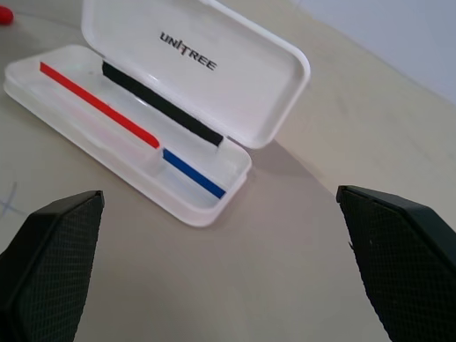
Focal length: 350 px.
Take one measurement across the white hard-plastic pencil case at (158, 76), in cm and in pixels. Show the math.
Real size ≈ 18.0 cm
Endpoints: (82, 21), (256, 147)
Size in pixels = √((256 − 82)² + (147 − 21)²) = 215 px
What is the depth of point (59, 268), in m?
0.07
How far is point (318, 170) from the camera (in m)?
0.32
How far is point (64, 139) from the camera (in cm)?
25.6
